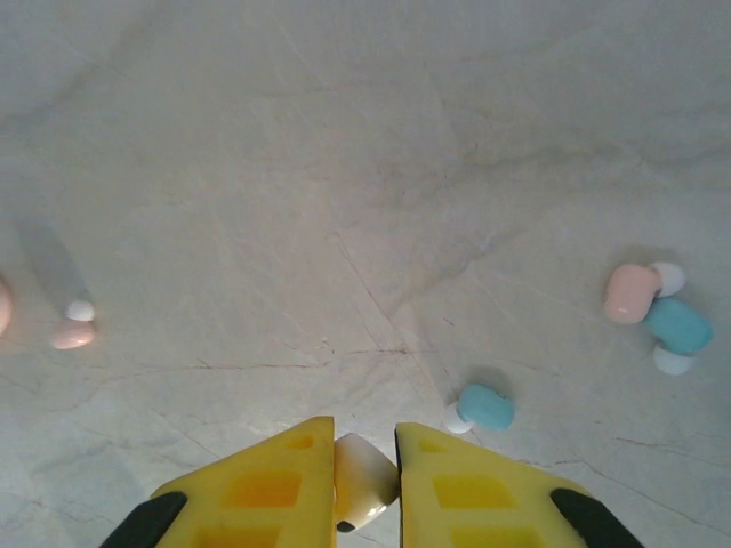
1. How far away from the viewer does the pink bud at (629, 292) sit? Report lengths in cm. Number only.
15.5
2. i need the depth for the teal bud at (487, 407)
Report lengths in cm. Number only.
17.3
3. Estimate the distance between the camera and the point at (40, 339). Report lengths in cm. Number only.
24.3
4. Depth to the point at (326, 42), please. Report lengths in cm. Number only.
18.3
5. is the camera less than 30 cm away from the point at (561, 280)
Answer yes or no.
yes
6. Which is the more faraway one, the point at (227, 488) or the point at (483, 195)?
point at (483, 195)
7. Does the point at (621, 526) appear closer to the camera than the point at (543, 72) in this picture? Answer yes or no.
yes
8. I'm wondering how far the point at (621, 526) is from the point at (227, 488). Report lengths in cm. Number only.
5.4
